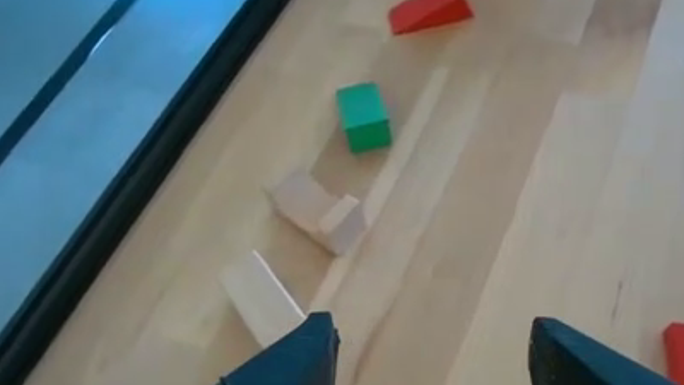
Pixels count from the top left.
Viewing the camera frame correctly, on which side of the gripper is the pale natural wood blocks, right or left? left
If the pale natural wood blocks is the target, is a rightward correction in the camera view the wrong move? yes
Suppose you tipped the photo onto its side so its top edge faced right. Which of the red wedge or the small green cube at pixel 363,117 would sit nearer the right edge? the red wedge
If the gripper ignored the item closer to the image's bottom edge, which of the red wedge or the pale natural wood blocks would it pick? the red wedge
